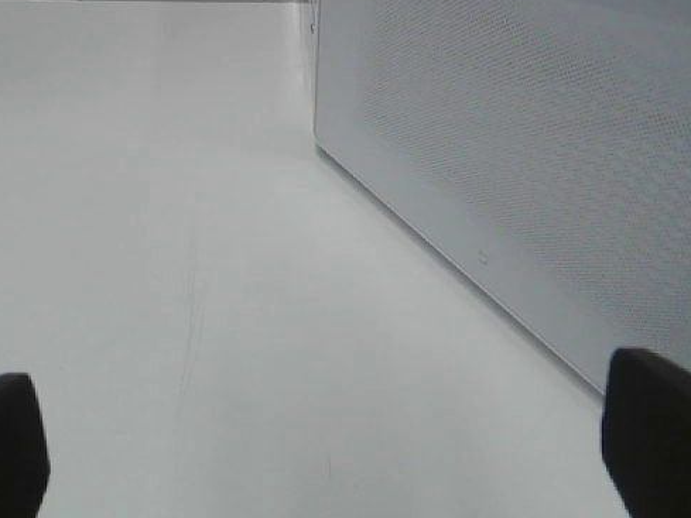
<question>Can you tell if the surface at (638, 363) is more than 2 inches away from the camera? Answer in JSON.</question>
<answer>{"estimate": true}</answer>
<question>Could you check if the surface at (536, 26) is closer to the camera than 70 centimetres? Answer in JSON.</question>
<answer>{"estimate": true}</answer>
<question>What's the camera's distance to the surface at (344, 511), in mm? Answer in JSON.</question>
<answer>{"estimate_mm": 372}</answer>
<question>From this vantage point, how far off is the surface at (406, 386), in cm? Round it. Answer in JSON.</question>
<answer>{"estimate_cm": 42}</answer>
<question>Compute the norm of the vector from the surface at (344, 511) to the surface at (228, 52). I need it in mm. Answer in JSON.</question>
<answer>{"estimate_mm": 439}</answer>
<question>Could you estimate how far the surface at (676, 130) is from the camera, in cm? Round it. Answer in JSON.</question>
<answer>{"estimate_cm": 30}</answer>
